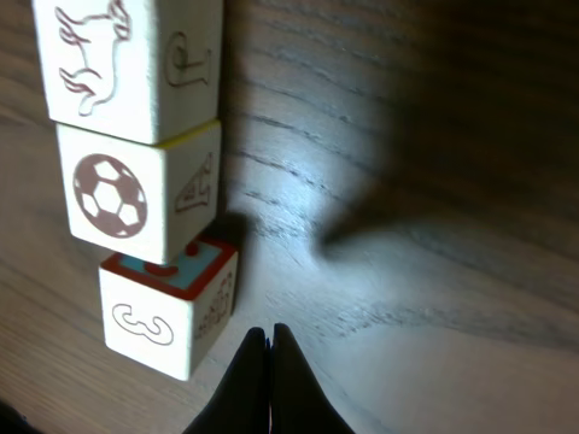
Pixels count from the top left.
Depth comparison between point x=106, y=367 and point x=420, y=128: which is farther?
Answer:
Point x=106, y=367 is deeper.
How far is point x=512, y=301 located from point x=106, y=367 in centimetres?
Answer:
Best guess: 16.4 cm.
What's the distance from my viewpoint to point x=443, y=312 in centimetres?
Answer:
The depth is 11.0 cm.
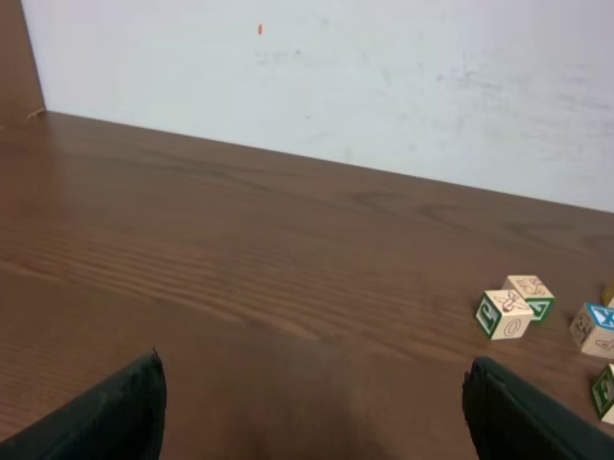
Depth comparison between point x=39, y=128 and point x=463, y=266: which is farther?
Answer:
Point x=39, y=128 is deeper.
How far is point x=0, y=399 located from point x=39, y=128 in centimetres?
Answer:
Best guess: 48.3 cm.
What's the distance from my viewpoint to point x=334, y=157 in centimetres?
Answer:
The depth is 61.3 cm.
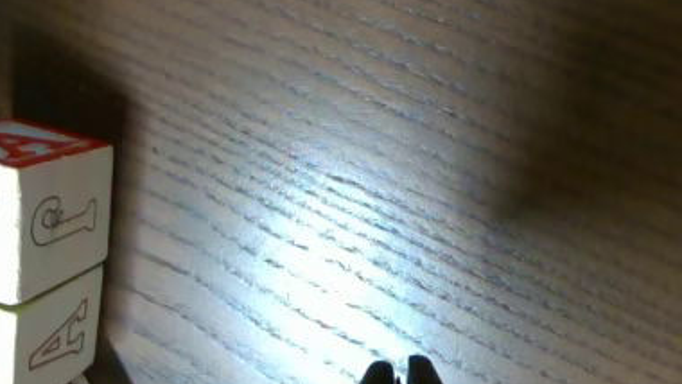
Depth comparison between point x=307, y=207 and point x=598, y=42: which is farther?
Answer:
Point x=307, y=207 is deeper.
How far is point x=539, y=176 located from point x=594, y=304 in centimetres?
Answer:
Best guess: 3.0 cm.
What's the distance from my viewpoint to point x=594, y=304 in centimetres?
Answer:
The depth is 11.9 cm.
